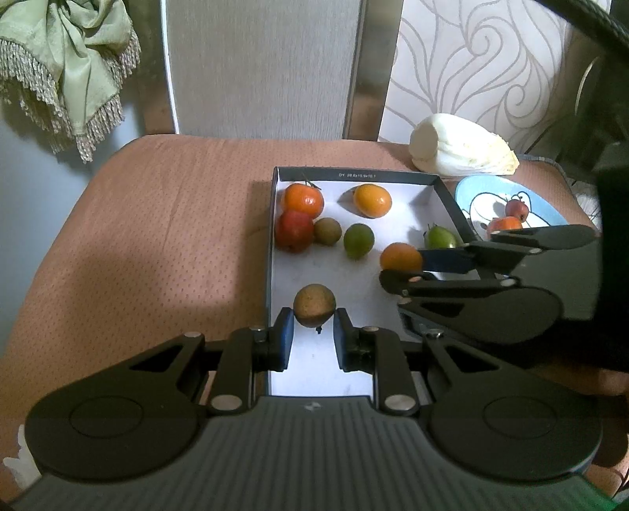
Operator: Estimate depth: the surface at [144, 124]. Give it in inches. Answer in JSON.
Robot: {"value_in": 15.7}
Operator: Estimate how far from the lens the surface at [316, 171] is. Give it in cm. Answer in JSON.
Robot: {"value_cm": 26.9}
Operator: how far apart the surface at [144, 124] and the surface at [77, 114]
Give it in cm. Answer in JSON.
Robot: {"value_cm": 15.2}
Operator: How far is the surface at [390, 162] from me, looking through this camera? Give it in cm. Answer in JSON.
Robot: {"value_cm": 36.3}
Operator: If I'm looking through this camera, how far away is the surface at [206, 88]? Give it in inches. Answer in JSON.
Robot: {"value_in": 14.4}
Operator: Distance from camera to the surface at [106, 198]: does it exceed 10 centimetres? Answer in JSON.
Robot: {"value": true}
